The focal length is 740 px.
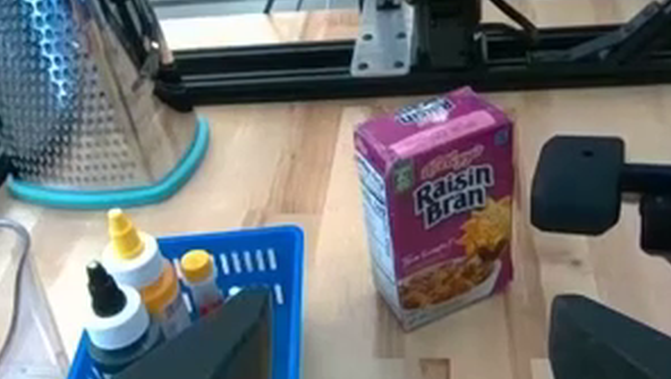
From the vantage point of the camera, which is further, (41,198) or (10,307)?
(41,198)

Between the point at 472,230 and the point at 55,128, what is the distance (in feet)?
1.027

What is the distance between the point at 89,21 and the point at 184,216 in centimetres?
14.9

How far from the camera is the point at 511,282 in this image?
0.444 metres

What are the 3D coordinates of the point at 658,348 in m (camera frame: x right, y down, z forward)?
(0.037, 0.018, 0.084)

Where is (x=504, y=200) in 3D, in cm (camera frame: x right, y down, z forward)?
(9.1, 0.6, 39.5)

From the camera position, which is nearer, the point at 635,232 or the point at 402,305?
the point at 402,305

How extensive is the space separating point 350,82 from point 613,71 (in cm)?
21.5

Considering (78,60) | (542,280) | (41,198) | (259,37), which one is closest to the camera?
(542,280)

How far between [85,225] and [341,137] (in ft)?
0.674

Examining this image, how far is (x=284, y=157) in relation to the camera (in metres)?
0.575

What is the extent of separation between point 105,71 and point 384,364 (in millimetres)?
278

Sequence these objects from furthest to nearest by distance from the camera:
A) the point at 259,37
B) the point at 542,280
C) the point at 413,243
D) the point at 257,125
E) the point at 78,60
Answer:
the point at 259,37 > the point at 257,125 > the point at 78,60 > the point at 542,280 > the point at 413,243

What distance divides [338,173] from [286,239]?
14.1 cm

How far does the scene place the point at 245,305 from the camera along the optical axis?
10.0 centimetres

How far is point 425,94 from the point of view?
2.048 feet

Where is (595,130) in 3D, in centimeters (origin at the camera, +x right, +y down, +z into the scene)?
(19.6, -4.4, 55.1)

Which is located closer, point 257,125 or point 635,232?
point 635,232

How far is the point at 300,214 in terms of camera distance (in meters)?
0.518

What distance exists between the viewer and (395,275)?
0.396m

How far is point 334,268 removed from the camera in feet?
1.550

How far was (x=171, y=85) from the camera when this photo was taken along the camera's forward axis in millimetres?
581

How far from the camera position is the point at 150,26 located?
53.6 centimetres
